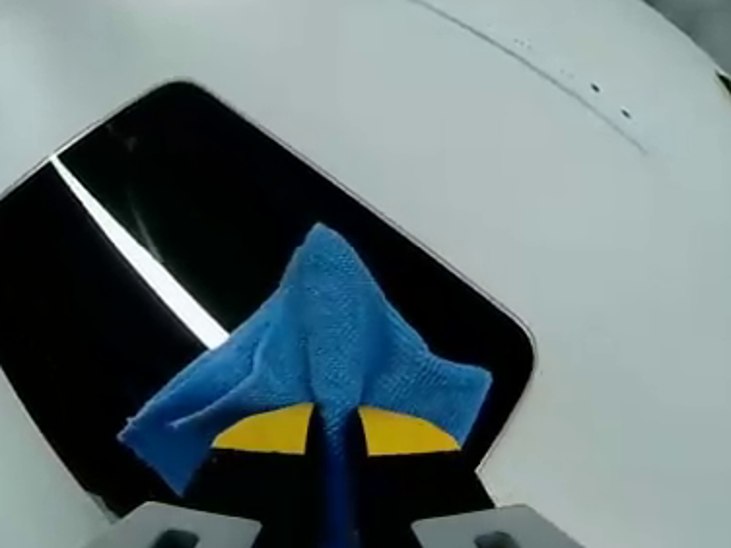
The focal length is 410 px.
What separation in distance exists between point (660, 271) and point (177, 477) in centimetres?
27.1

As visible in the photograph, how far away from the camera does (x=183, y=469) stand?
0.107 m

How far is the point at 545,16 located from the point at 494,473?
426mm

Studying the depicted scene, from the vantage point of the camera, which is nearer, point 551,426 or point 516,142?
point 551,426

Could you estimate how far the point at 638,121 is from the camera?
28.7 centimetres

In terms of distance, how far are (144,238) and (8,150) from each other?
12.0 cm

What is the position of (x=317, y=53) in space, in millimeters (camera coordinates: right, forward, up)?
(-28, 232, 140)

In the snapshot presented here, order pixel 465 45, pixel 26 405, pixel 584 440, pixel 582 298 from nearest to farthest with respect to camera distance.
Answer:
pixel 26 405
pixel 584 440
pixel 582 298
pixel 465 45

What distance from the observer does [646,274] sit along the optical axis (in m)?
0.207

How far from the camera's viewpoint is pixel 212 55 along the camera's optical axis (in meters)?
0.215

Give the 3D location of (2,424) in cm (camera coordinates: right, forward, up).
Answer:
(-13.9, 10.7, -6.7)

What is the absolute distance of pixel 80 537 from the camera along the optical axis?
99 mm

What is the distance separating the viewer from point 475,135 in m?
0.224

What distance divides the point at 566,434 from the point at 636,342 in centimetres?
7.1

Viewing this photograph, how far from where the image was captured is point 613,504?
14.4 cm

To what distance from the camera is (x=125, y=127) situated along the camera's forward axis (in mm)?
173

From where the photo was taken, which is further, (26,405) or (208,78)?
(208,78)

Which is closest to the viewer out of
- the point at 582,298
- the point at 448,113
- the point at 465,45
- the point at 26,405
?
the point at 26,405

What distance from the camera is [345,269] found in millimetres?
132

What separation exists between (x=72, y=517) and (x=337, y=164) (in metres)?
0.196

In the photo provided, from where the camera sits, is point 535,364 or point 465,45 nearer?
point 535,364

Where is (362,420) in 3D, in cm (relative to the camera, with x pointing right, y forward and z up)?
(0.0, 10.3, -3.8)

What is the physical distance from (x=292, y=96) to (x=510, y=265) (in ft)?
0.480
